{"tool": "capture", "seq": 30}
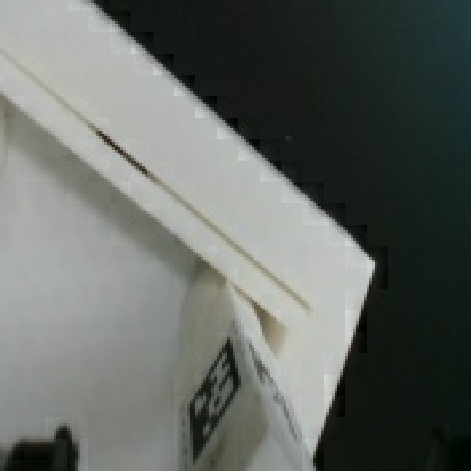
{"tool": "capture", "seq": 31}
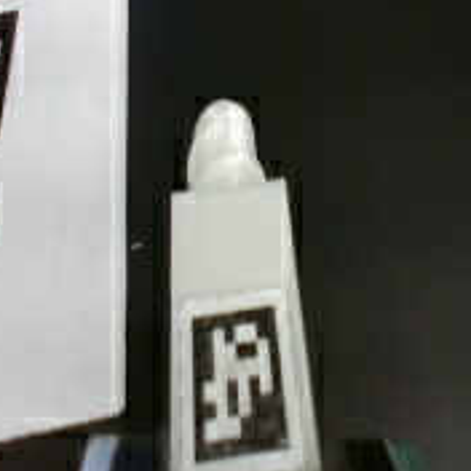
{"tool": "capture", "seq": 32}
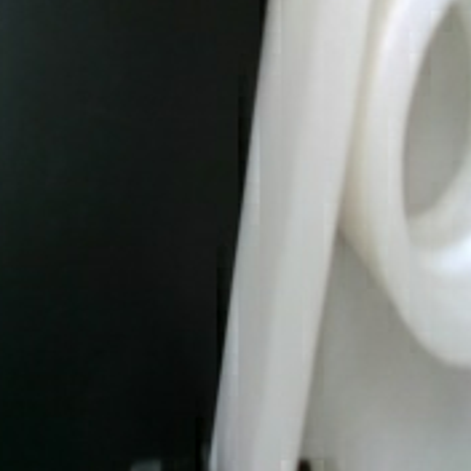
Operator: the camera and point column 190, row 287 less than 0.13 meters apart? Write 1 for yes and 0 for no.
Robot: 1
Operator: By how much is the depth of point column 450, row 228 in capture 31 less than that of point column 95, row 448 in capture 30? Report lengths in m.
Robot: 0.049 meters
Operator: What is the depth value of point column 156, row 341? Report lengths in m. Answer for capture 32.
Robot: approx. 0.097 meters
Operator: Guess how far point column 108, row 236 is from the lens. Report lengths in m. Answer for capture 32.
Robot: approx. 0.090 meters
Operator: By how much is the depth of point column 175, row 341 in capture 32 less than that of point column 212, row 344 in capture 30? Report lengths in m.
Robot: 0.055 meters
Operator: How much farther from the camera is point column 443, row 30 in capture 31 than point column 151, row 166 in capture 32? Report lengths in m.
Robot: 0.096 meters
